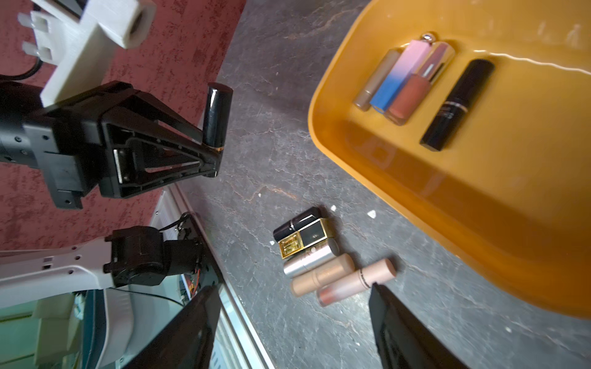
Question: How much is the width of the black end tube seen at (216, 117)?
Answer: 2.0 cm

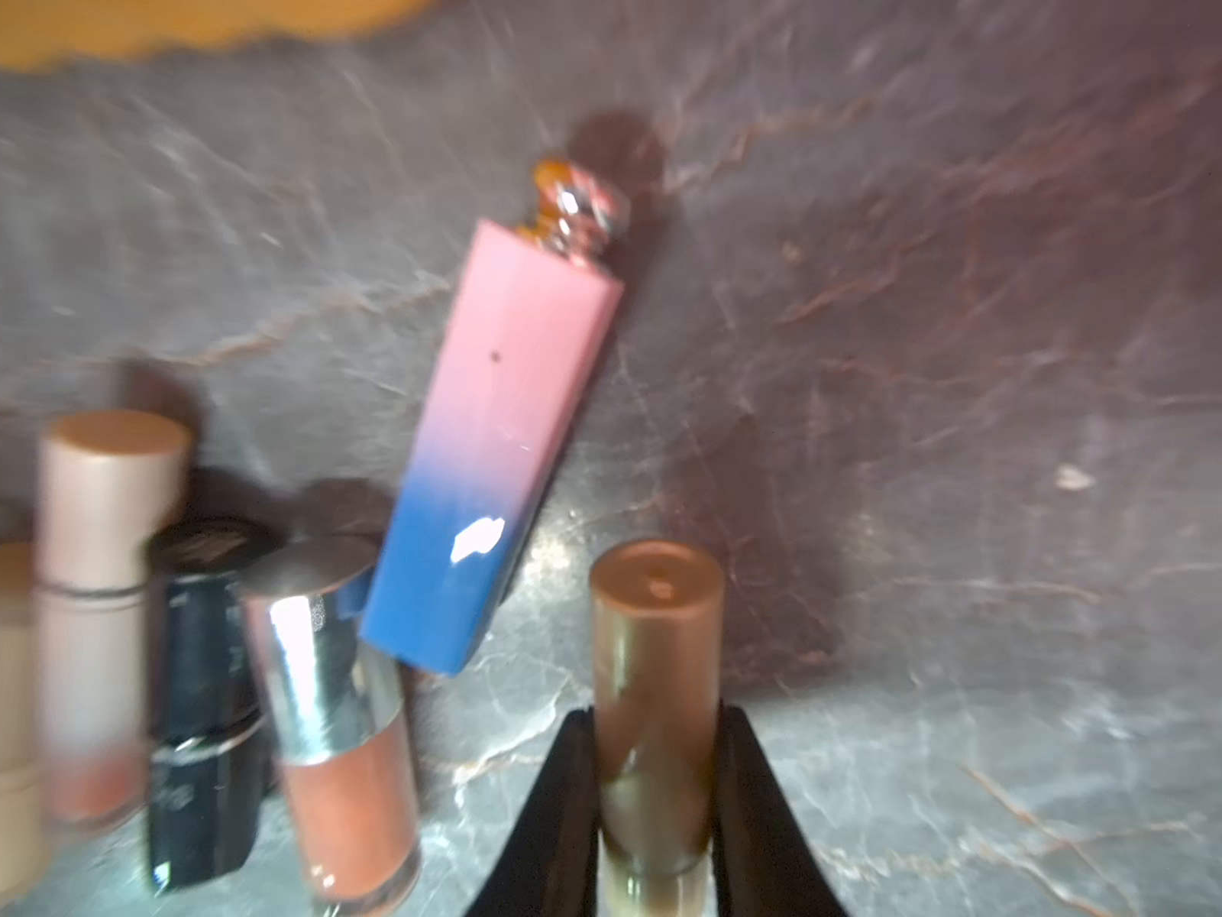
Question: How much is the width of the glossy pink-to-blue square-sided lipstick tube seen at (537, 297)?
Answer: 2.1 cm

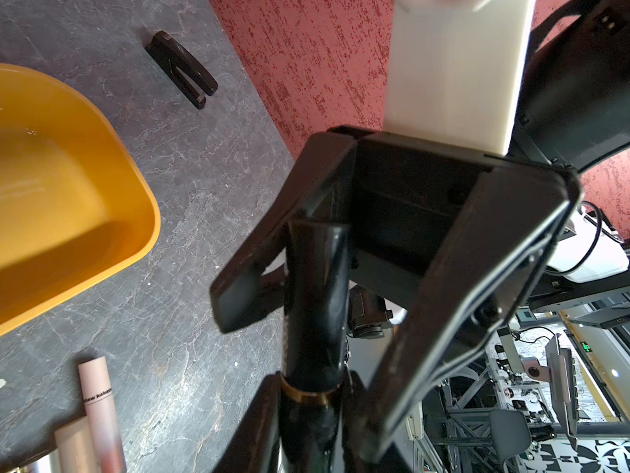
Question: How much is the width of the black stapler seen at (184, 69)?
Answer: 4.9 cm

